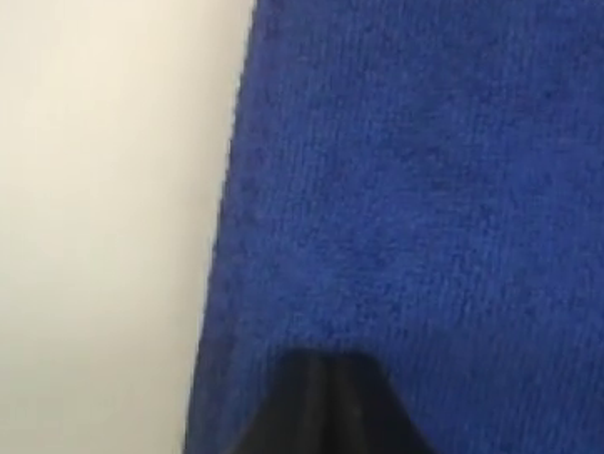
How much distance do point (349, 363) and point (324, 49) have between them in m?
0.042

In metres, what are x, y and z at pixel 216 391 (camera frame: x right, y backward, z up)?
(-0.012, -0.116, -0.023)

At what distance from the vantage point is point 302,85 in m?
0.110

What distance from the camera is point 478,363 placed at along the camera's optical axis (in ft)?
0.379

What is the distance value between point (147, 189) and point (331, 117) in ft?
0.098

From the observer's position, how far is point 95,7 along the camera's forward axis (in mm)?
120

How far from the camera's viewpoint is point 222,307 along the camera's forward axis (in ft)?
0.374

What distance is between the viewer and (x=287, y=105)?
110mm

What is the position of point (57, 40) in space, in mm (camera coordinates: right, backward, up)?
(-36, -121, 27)

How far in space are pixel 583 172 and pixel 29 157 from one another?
0.263 feet

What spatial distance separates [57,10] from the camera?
0.121 m

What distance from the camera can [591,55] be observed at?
114 millimetres

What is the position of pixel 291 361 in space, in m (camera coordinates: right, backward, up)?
(-0.001, -0.112, -0.018)

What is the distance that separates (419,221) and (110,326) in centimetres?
4.8

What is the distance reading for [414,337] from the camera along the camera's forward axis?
0.375 feet

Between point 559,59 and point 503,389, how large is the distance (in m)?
0.047

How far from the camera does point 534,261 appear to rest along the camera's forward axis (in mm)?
115
